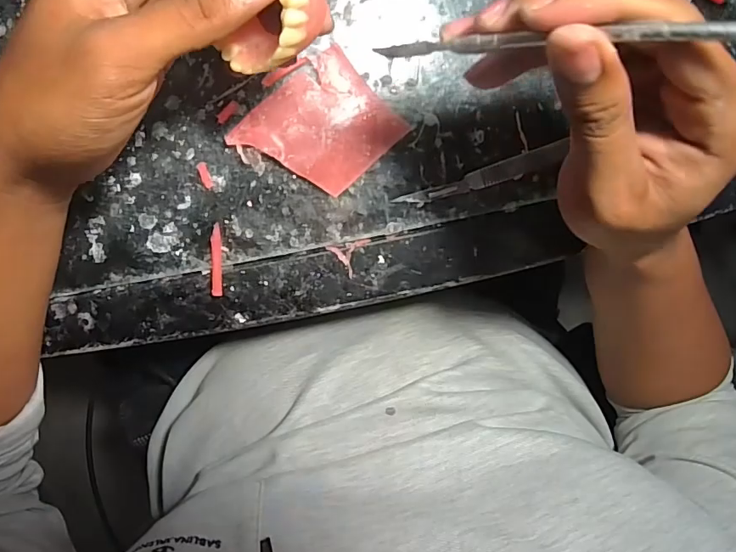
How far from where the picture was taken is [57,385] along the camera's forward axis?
38.31 inches

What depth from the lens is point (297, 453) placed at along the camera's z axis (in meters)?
0.302

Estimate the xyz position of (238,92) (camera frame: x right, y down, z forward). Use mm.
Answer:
(-62, -90, 240)

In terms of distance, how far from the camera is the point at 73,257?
0.247 metres

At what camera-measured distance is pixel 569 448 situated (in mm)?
277

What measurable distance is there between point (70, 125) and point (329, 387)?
22.4cm

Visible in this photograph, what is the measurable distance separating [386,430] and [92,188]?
0.216 meters

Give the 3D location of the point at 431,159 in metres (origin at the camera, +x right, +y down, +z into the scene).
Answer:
(0.034, -0.059, 0.265)

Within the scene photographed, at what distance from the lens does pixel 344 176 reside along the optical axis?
0.845 feet

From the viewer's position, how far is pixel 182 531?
0.259 metres

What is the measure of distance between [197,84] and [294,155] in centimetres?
6.1

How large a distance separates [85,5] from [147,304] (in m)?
0.170

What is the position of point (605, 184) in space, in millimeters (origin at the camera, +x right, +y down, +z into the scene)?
(78, -27, 155)

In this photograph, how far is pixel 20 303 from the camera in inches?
7.82

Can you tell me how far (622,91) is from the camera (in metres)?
0.137

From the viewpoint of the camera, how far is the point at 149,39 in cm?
13.4
